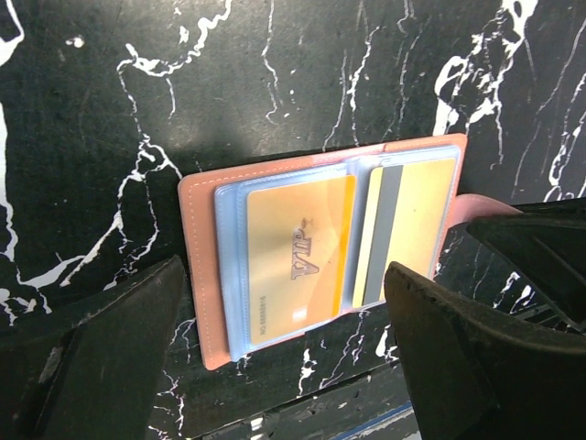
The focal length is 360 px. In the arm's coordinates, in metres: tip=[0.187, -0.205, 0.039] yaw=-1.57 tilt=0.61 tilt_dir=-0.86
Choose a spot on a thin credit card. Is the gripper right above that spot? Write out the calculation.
Thin credit card: pixel (299, 222)
Spot straight below the gripper: (265, 250)
Error right in the image ≈ 0.017 m
Error up in the image ≈ 0.010 m
Image right, in the arm's axes = (cos(yaw), sin(yaw)) = (cos(-1.57), sin(-1.57)) = (0.001, -1.000)
Image up, in the arm's axes = (-sin(yaw), cos(yaw)) = (1.000, 0.001)
Move = error right × image right + error up × image up = 0.017 × (0.001, -1.000) + 0.010 × (1.000, 0.001) = (0.010, -0.017) m
New position = tip + move = (0.187, -0.205) + (0.010, -0.017) = (0.197, -0.222) m
Distance to move = √(0.010² + (-0.017)²) = 0.01972 m
Lined up (within 0.02 m)? 0.01972 < 0.02, so yes
